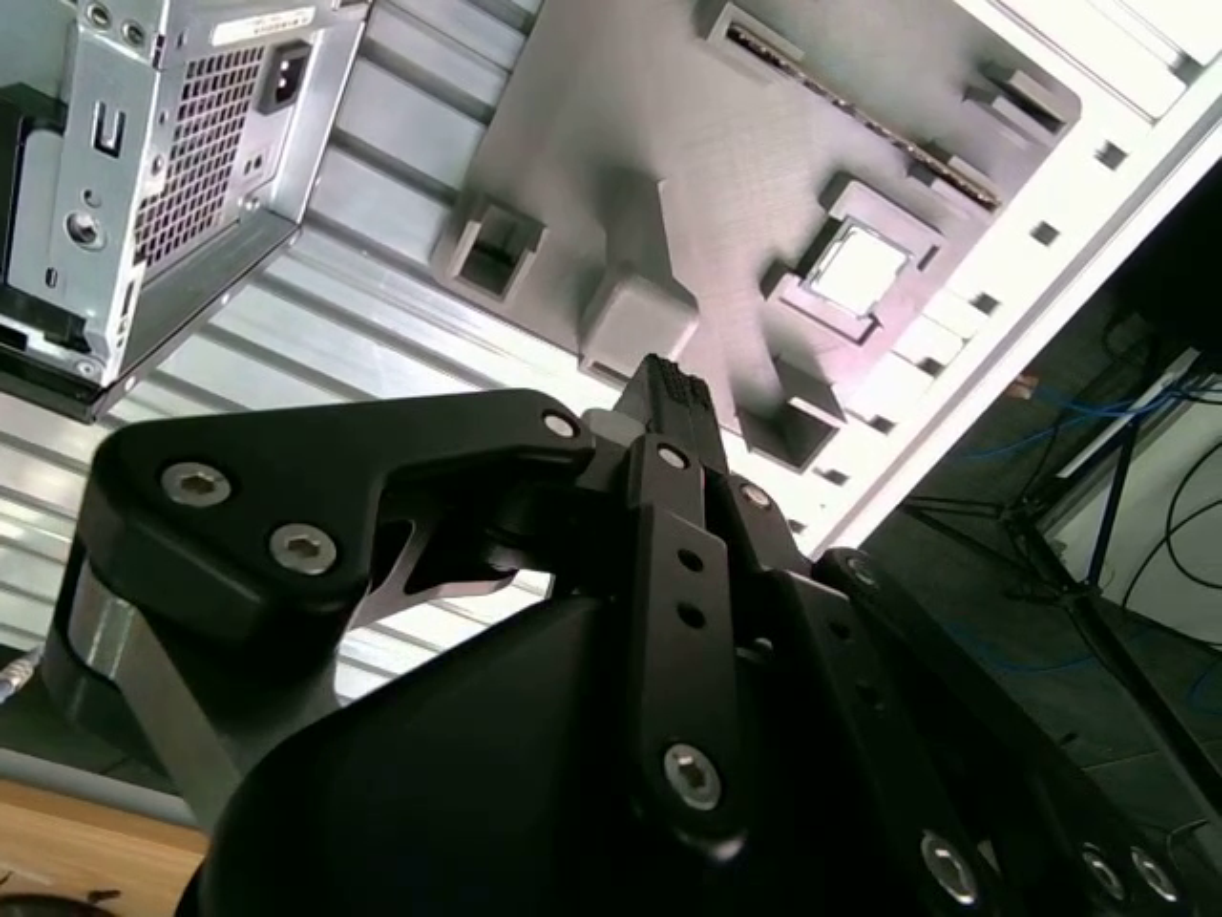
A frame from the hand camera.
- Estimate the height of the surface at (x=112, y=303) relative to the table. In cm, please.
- 17.1 cm
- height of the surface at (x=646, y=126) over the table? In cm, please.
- 0.0 cm
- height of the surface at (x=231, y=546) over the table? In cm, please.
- 29.4 cm
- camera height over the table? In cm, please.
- 34.7 cm
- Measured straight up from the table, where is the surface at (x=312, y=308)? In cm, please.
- 0.0 cm
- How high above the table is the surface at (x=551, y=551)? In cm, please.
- 25.9 cm
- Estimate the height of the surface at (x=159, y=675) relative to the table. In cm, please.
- 30.0 cm
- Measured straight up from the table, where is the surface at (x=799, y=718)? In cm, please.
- 29.2 cm
